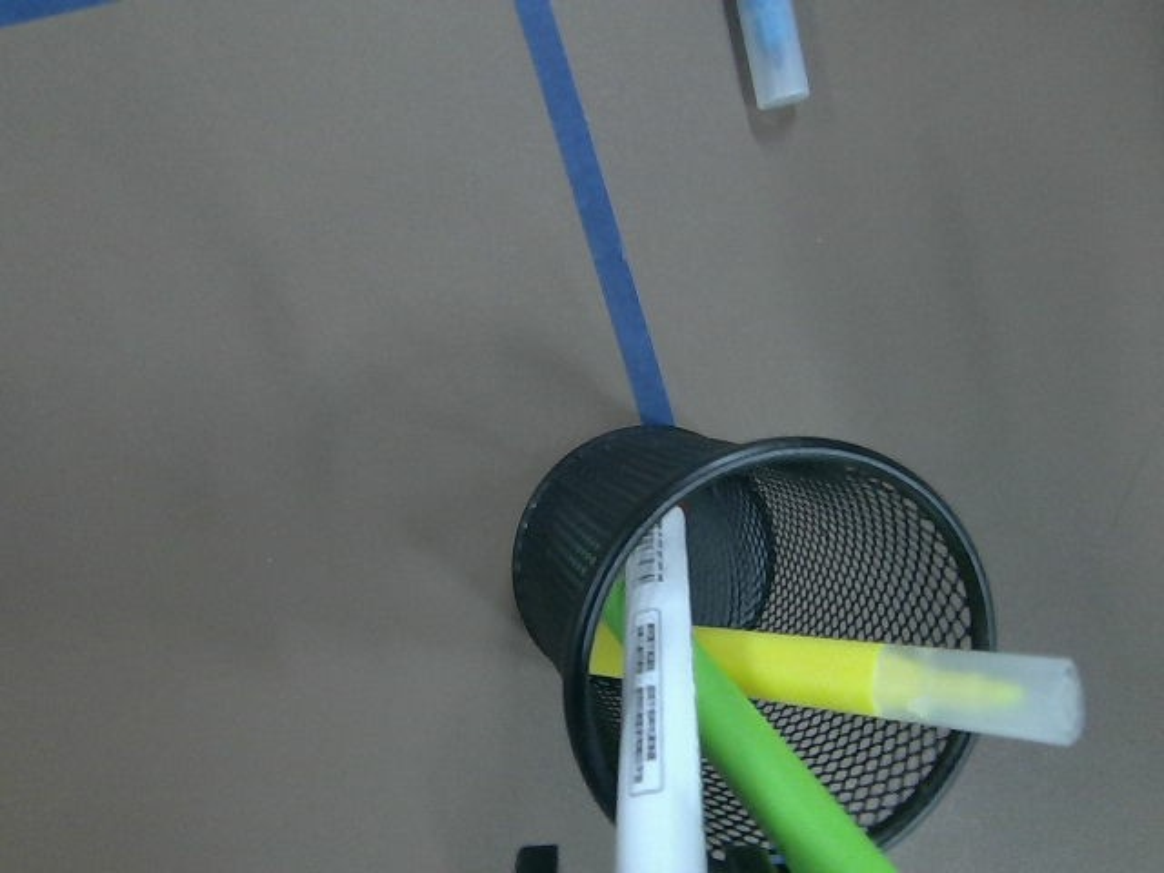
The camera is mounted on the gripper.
- I'm curious how wide the yellow highlighter is. Report lengths in centimeters. Format: JSON
- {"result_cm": 1.5}
- real length of the yellow highlighter in centimeters? Format: JSON
- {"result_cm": 7.4}
